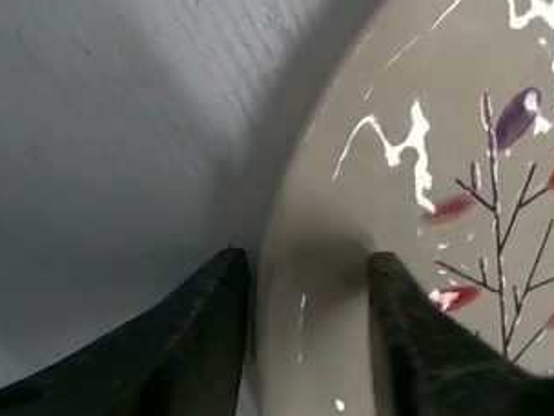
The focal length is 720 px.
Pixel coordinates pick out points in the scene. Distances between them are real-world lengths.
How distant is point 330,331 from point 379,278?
0.034 metres

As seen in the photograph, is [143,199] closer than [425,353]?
No

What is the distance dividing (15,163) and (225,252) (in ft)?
0.137

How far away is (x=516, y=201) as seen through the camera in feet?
0.515

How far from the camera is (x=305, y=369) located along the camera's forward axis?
6.17 inches

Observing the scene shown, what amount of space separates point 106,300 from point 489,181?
0.084m

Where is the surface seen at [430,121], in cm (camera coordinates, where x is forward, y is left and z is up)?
(14.4, -3.2, 1.8)

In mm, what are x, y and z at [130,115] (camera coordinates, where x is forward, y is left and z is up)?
(136, 27, 17)

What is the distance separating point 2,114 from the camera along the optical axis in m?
0.131

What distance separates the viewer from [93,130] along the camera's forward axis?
0.445ft

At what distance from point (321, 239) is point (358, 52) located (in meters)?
0.038

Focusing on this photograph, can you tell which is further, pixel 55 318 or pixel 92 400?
pixel 55 318

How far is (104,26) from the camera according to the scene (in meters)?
0.130

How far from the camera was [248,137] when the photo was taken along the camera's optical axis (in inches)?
5.66

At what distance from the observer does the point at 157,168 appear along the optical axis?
0.463 feet

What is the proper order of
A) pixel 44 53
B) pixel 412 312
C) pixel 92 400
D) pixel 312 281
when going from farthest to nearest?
pixel 312 281 → pixel 44 53 → pixel 412 312 → pixel 92 400

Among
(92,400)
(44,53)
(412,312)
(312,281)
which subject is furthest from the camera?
(312,281)

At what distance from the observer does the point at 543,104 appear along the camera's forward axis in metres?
0.150

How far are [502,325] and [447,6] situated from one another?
0.256ft

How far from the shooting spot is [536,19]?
142mm

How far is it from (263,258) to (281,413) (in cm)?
3.8

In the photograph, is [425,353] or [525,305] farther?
[525,305]

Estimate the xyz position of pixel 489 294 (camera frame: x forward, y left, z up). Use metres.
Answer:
(0.165, -0.050, -0.020)
